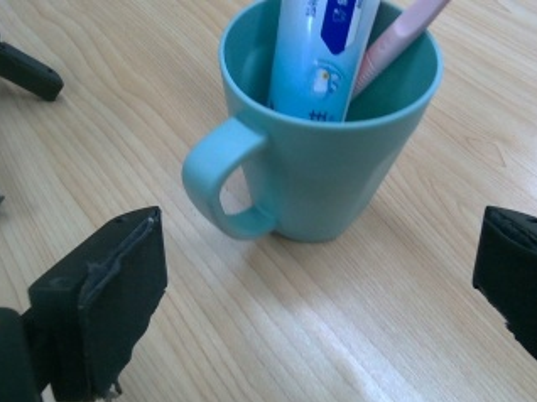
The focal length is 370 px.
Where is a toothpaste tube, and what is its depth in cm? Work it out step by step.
Location: (325, 26)
Edges: (276, 51), (358, 62)
Apparent span = √((358 - 276)² + (62 - 51)²) = 83 px
Physical span ≈ 3.4 cm
Depth = focal length · physical span / apparent span = 370 · 3.4 / 83 = 15.2 cm
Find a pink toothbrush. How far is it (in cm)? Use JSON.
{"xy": [414, 21], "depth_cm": 14.6}
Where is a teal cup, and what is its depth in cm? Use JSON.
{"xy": [314, 164], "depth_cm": 13.7}
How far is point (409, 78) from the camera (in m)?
0.163
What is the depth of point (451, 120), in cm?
26.4
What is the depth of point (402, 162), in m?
0.242
